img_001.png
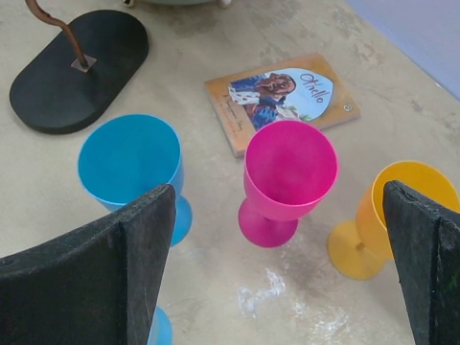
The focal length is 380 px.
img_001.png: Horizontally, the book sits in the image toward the right.
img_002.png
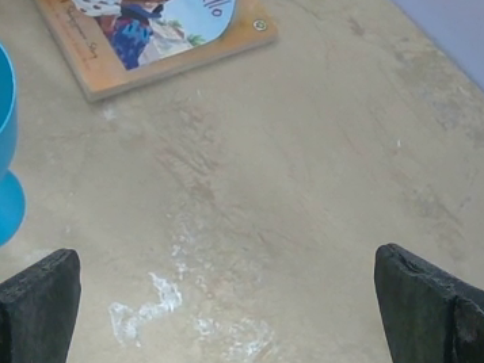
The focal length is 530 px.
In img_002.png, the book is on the left.
